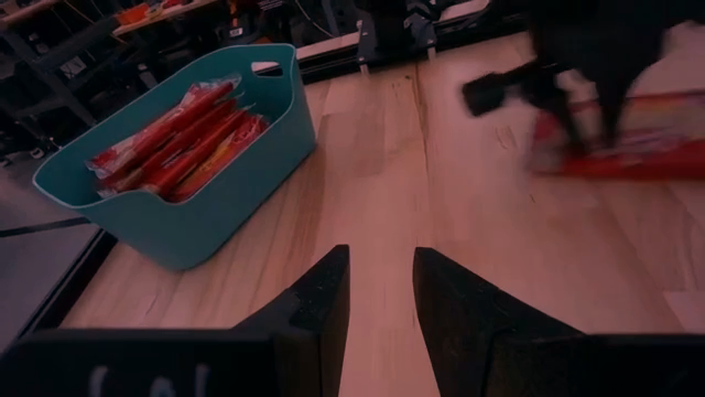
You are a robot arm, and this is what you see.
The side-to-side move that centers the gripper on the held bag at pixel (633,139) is 23.5 cm to the right.
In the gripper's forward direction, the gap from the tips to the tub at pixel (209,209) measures 22.4 cm.
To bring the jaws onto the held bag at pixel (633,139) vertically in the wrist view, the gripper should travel 0.1 cm up.
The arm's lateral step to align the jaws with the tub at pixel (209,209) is 15.2 cm to the left.
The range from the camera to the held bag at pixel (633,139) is 31.2 cm.
